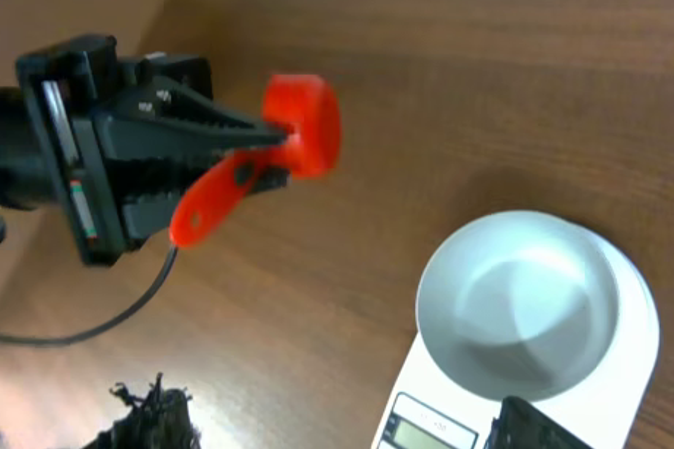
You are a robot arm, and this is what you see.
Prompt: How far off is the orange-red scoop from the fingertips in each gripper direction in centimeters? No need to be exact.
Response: left by 2, up by 4, forward by 17

